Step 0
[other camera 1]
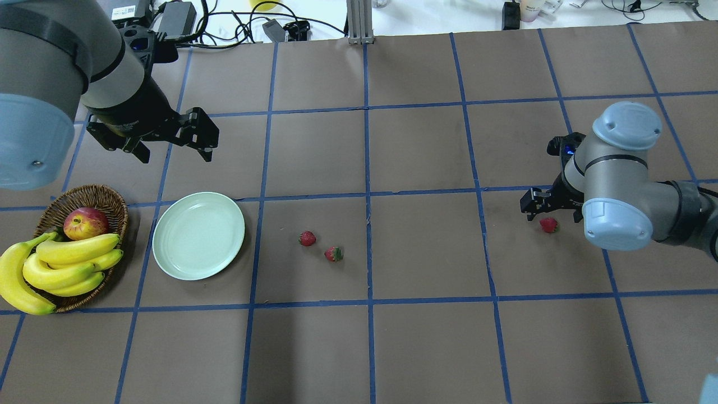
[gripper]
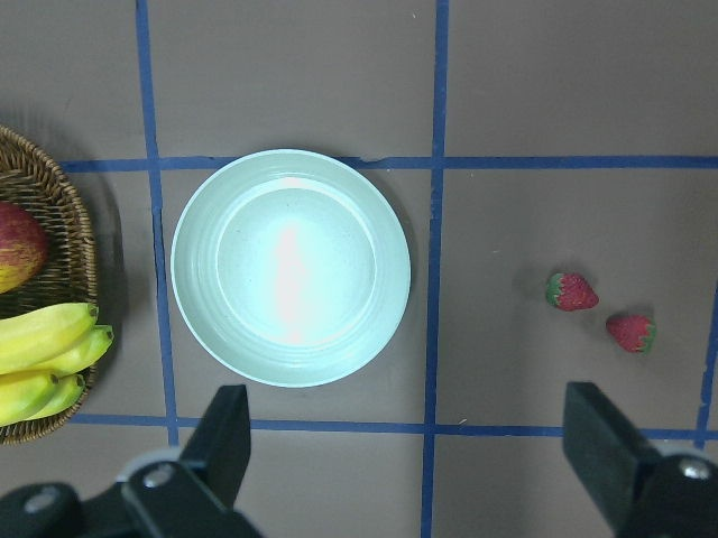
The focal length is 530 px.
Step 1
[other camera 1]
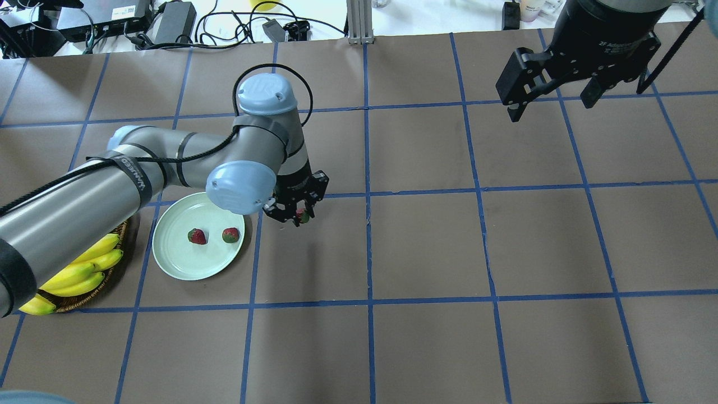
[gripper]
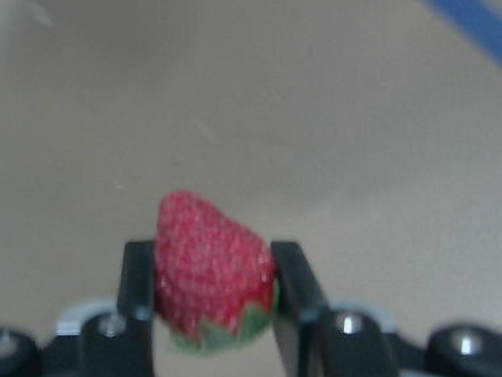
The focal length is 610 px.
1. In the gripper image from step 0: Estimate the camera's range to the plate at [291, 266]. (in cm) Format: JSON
{"result_cm": 44.2}
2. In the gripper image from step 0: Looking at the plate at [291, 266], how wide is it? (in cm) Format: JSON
{"result_cm": 19.5}
